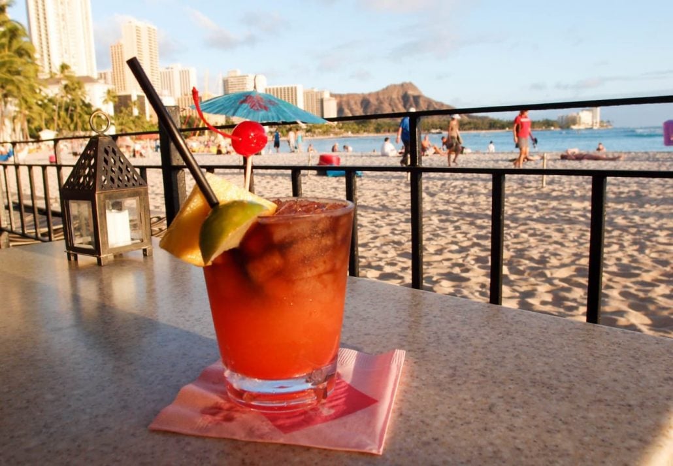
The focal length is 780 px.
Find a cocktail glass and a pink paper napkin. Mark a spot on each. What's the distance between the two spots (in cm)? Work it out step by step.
Cocktail glass: pixel (284, 305), depth ~ 40.6 cm
Pink paper napkin: pixel (305, 427), depth ~ 39.1 cm
Offset across the image ~ 6.1 cm
Depth offset = 40.6 - 39.1 = 1.5 cm
Straight-line distance = sqrt(offset across the image**2 + depth offset**2) = sqrt(6.1**2 + 1.5**2) = 6.3 cm
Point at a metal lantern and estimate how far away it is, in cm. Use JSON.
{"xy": [105, 202], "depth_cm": 81.8}
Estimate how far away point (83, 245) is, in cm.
81.9
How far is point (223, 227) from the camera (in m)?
0.369
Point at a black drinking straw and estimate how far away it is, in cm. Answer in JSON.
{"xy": [172, 131], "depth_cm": 38.1}
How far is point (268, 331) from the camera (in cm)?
40.7
